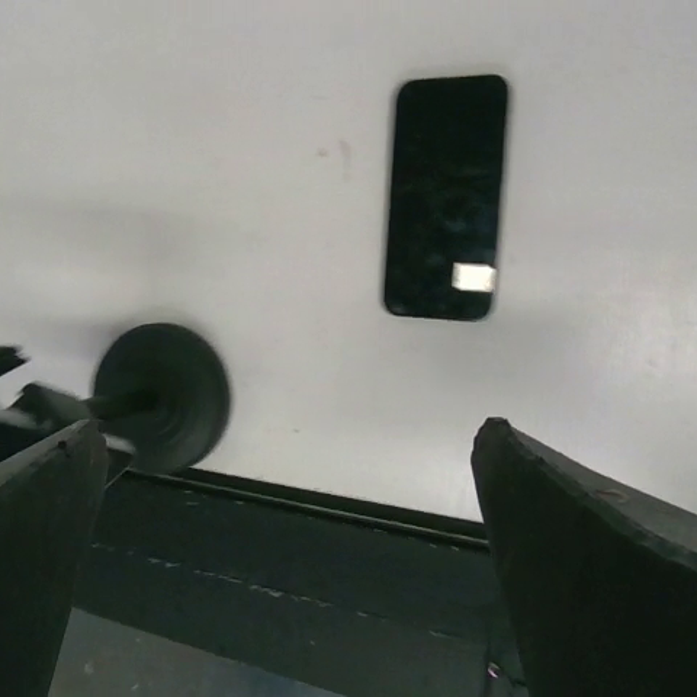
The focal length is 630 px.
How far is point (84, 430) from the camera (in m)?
0.14
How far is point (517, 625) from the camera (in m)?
0.12
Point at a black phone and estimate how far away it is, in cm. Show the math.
Location: (447, 156)
Opposite edges: (438, 319), (453, 77)
Size in pixels = √((453 − 438)² + (319 − 77)²) = 242 px
True size ≈ 14.9 cm
Depth = focal length × true size ÷ size in pixels = 630 × 14.9 ÷ 242 = 38.8 cm
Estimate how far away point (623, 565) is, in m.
0.08
